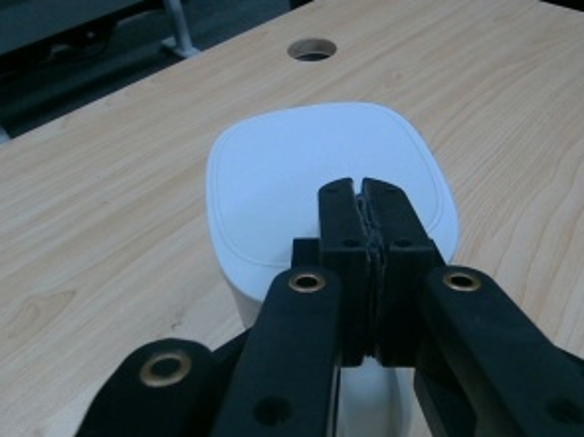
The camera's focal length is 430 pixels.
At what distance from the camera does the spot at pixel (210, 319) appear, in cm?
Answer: roughly 23.9 centimetres
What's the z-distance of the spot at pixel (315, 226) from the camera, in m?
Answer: roughly 0.108 metres
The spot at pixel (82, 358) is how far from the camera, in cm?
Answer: roughly 23.1 centimetres
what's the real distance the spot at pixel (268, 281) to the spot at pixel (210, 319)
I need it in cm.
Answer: roughly 15.2 centimetres
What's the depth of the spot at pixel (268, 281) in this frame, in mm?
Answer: roughly 98 millimetres
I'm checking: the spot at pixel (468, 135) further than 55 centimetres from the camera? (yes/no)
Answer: no
